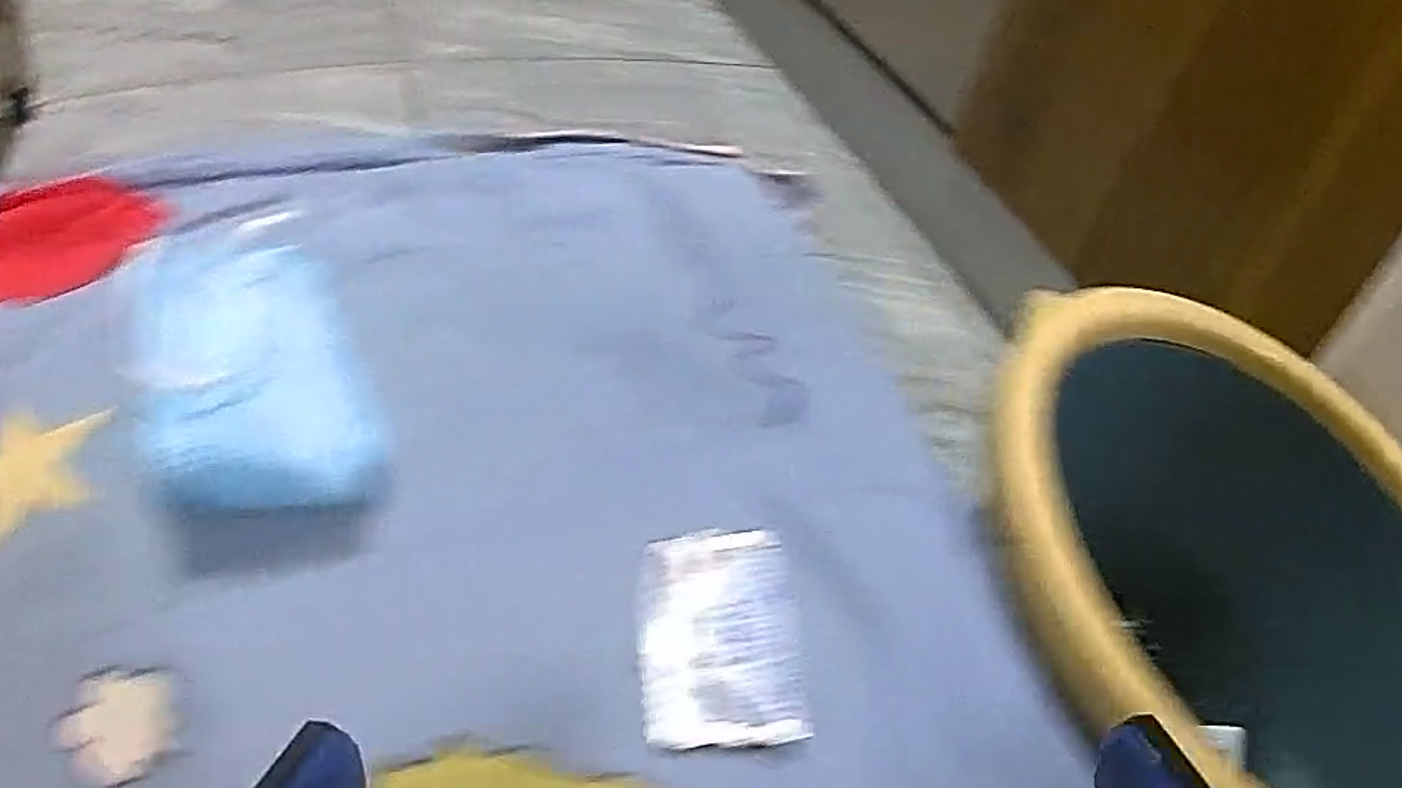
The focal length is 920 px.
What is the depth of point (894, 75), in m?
0.832
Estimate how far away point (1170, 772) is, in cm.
9.1
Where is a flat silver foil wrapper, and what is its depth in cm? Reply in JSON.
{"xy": [721, 640], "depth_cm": 22.2}
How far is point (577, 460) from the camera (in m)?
0.253
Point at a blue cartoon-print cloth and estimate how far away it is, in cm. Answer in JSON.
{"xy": [521, 434], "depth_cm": 25.4}
